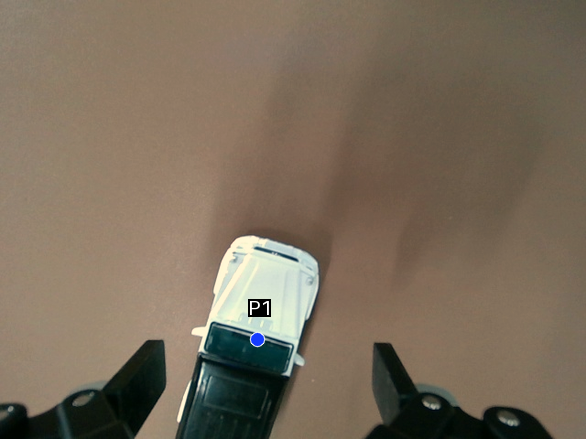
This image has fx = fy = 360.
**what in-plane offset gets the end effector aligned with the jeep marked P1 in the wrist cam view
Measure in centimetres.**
Left 0.7 centimeters, up 0.5 centimeters.

